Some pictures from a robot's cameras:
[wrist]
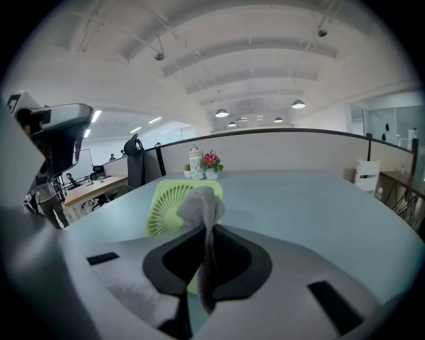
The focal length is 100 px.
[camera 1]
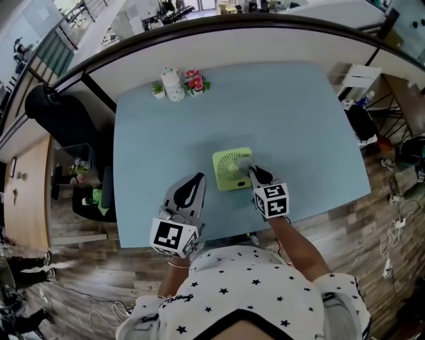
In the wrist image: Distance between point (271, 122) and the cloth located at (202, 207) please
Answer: 21.5 feet.
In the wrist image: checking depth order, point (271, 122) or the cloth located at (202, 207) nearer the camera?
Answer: The cloth located at (202, 207).
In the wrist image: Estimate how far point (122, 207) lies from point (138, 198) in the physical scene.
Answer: 0.3 feet.
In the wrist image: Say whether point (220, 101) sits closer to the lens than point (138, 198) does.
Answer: Nope.
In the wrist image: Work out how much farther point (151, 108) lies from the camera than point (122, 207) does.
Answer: 6.6 feet.
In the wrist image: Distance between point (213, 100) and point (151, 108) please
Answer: 10.5 feet.
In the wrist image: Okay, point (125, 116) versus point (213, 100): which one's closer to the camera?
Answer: Point (125, 116).
